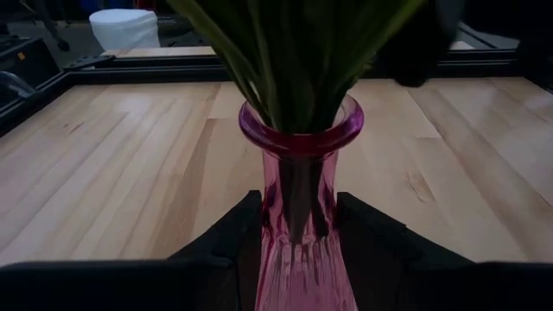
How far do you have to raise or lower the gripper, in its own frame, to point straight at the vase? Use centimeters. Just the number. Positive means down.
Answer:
2.9
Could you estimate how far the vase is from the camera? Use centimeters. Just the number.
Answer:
11.1
